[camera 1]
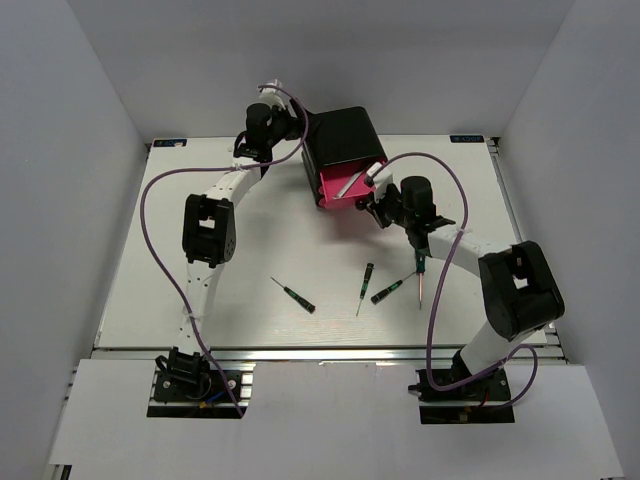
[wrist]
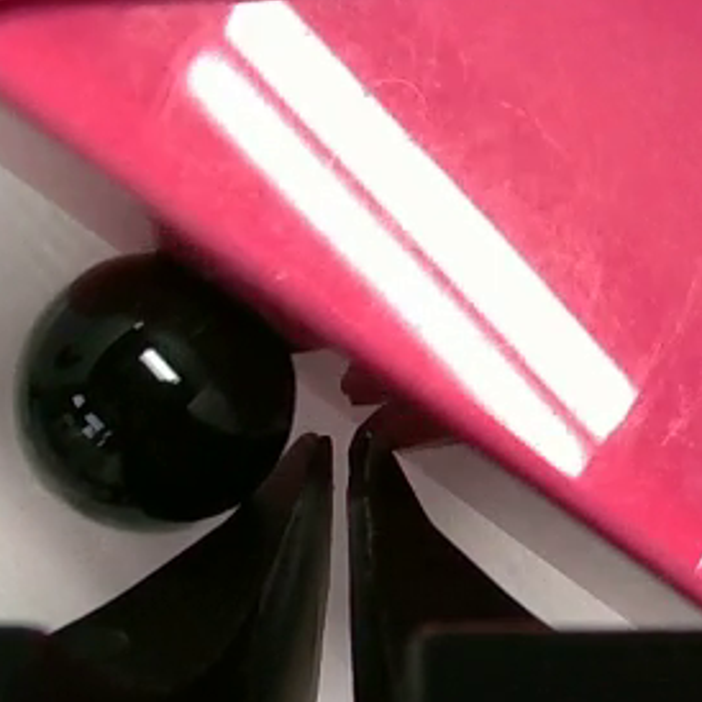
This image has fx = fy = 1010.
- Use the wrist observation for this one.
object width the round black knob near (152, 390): 3.1 cm
